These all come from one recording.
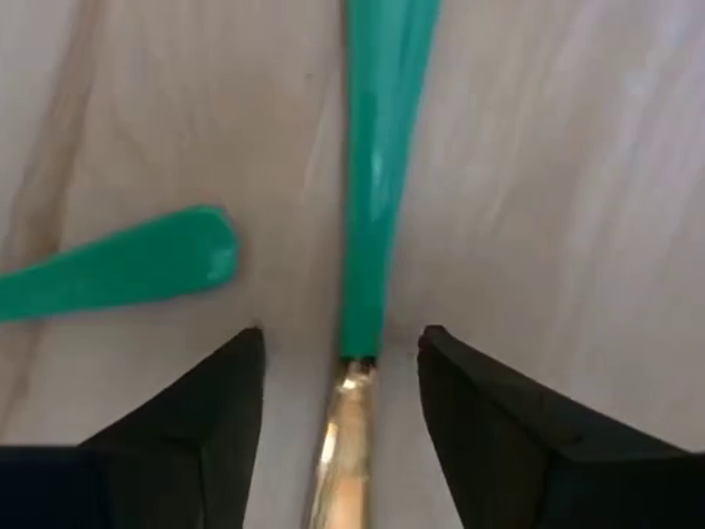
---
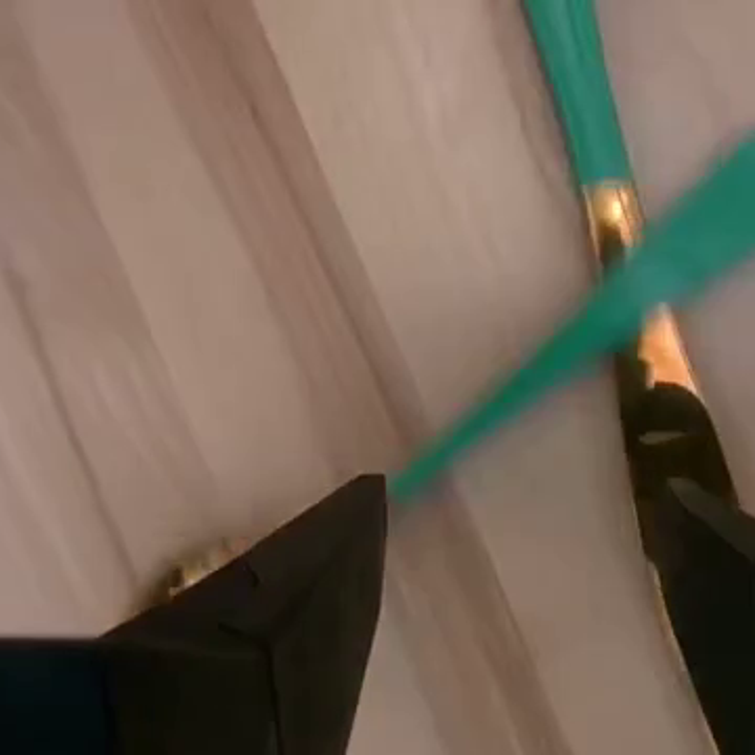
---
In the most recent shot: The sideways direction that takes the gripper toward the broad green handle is right.
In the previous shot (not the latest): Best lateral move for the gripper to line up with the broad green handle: left.
